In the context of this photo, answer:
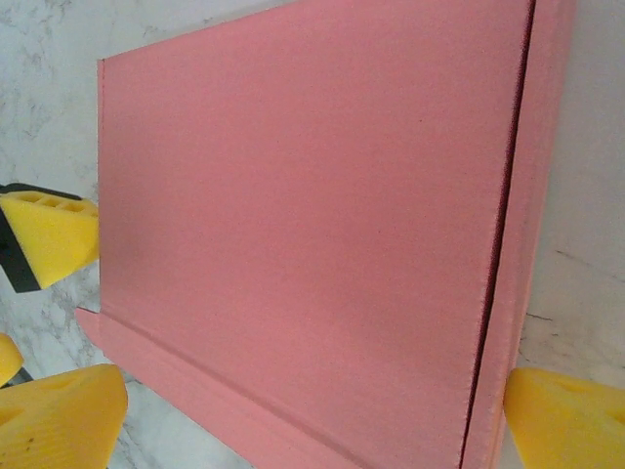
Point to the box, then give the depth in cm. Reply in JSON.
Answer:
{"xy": [312, 215], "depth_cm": 11.5}

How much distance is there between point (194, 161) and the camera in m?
0.152

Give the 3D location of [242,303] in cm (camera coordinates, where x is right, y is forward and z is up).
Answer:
(-2.5, 13.8, -2.4)

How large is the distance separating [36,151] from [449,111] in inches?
15.52

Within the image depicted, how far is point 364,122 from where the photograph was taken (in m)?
0.103

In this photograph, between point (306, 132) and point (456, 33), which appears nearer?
point (456, 33)

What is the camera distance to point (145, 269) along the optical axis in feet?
0.592

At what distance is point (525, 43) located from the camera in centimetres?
8.1

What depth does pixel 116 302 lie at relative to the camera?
0.655 ft

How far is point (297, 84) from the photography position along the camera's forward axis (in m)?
0.119

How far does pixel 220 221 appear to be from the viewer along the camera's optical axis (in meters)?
0.144

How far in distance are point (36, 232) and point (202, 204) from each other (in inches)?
4.92

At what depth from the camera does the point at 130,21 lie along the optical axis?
0.231m

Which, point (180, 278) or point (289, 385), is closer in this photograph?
point (289, 385)

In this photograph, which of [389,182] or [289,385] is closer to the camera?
[389,182]

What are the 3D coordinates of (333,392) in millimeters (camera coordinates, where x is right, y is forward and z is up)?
(6, 114, -46)

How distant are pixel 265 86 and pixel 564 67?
86 mm
